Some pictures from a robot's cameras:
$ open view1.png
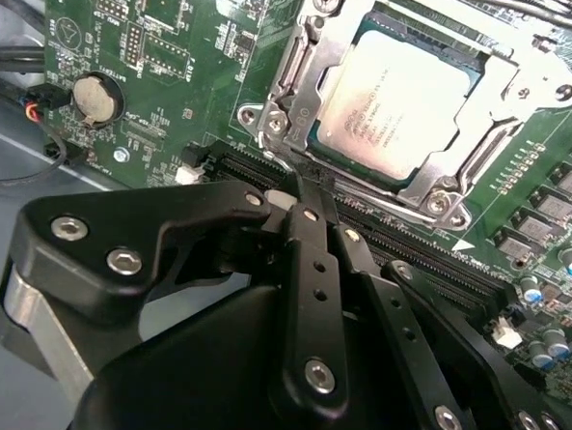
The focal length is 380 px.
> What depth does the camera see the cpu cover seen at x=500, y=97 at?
12.3 cm.
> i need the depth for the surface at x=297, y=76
13.6 cm.
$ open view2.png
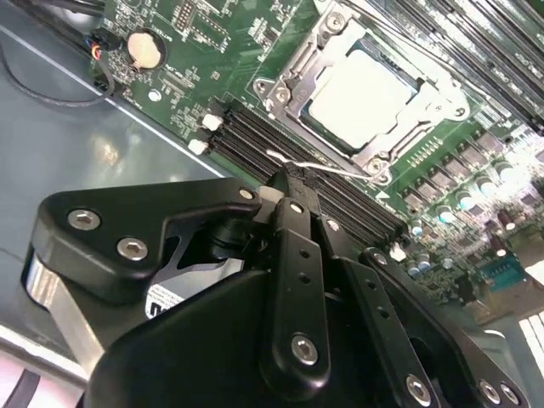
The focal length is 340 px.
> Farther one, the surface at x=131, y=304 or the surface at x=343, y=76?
The surface at x=343, y=76.
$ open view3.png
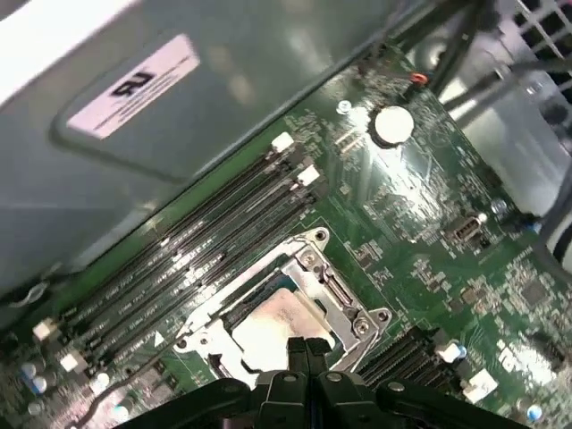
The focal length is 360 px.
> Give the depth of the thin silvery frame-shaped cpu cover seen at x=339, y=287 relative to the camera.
18.5 cm.
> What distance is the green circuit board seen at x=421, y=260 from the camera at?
19.3 cm.
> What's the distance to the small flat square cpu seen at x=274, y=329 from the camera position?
18.3 cm.
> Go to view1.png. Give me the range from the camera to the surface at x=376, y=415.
6.9 cm.
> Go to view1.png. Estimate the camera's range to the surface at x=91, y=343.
6.4 cm.
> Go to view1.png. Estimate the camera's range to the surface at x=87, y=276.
6.4 cm.
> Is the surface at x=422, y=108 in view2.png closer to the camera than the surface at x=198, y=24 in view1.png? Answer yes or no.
No.
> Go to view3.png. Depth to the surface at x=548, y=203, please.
20.9 cm.
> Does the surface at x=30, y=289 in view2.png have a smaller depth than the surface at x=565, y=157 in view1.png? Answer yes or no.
Yes.
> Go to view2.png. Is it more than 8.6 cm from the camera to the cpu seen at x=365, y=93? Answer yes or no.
Yes.
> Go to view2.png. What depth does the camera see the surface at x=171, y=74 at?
20.1 cm.
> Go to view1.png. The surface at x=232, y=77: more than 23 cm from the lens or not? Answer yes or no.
No.
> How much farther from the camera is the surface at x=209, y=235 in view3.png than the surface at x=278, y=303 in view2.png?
11.6 cm.
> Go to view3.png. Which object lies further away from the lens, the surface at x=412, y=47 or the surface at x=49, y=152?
The surface at x=412, y=47.
